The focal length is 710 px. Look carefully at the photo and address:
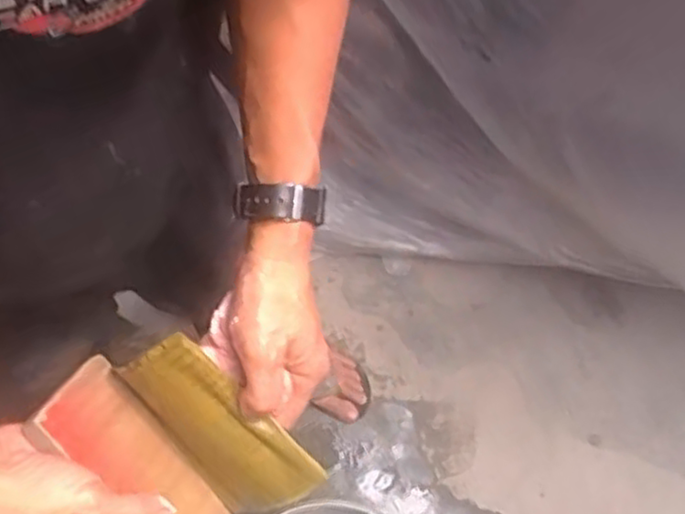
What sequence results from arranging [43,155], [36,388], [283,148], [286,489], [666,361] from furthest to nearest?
[666,361], [36,388], [286,489], [283,148], [43,155]

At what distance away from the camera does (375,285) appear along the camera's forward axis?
1.34 m

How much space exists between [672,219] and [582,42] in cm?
27.8

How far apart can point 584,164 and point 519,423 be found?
22.33 inches

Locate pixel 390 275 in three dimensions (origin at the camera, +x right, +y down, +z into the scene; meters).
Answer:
(0.093, 0.036, 1.355)

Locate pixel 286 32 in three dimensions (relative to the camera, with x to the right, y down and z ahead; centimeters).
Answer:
(-3.3, -13.3, 42.3)

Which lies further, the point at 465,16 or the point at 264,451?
the point at 465,16

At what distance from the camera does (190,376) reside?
453 mm

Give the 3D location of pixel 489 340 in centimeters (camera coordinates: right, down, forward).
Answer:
(27.9, 15.8, 133.4)

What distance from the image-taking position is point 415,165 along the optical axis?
110.7 centimetres

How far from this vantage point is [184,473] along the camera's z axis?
51.4cm

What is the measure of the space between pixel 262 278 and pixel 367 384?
88.8 cm

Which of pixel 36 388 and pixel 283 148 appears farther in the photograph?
pixel 36 388

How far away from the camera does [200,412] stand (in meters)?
0.47

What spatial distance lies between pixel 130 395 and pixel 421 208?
79.8 centimetres

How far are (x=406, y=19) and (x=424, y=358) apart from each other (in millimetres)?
668

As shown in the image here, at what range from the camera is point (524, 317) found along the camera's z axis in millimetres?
1342

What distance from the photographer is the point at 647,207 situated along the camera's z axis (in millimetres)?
901

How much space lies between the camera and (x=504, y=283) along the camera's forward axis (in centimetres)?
136.0

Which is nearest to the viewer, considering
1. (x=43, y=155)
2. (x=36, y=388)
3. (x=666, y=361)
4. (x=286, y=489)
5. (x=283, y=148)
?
(x=43, y=155)

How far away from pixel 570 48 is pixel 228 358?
538 millimetres

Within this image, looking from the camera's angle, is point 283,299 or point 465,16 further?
point 465,16

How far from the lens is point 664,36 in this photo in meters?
0.69
